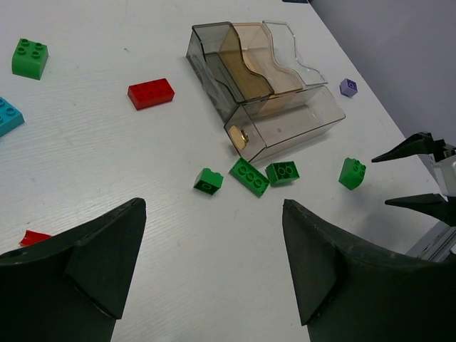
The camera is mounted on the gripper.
* **fingers closest to the square green lego seen at (208, 182) or the red lego seen at (152, 92):** The square green lego.
